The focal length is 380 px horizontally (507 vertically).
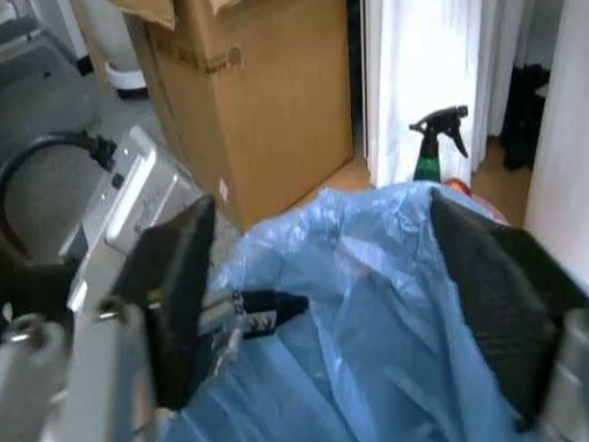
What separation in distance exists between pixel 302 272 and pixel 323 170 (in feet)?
2.259

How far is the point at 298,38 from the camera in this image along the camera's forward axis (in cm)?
75.7

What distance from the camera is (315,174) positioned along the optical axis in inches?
36.02

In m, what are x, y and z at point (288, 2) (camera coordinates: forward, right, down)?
(0.714, -0.012, -0.309)

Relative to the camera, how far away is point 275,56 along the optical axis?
0.737 m

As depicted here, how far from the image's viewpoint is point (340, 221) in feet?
0.780

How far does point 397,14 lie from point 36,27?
248.1cm

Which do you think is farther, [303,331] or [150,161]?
[303,331]

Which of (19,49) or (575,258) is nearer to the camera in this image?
(575,258)

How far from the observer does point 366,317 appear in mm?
244

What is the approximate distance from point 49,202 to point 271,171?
710 millimetres

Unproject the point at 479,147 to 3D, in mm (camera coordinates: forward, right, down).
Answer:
(856, 412, -124)

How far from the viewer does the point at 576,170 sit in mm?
550

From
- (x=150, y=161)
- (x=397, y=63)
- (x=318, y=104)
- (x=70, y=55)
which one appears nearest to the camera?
(x=150, y=161)

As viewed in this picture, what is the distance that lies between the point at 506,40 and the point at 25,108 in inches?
68.07

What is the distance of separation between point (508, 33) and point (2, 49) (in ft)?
8.185

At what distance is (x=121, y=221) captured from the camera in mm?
164

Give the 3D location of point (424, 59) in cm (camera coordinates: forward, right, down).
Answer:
(70.2, 23.8, -22.3)

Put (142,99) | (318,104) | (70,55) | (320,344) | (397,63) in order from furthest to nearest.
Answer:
(70,55) → (142,99) → (318,104) → (397,63) → (320,344)

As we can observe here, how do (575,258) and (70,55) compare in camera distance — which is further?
(70,55)

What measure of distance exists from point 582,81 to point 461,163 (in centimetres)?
27.0

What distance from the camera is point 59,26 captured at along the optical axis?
6.053 feet

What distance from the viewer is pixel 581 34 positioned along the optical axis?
1.672 feet
